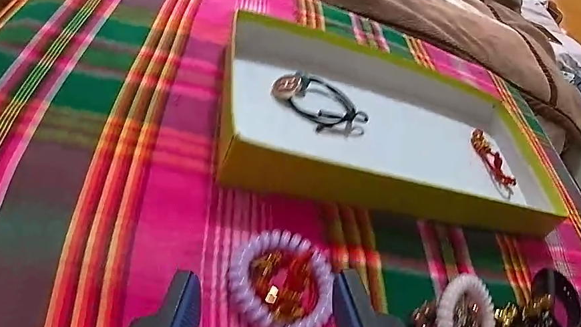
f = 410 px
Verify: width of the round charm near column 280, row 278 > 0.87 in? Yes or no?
Yes
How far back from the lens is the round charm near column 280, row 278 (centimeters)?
Close to 18.5 cm.
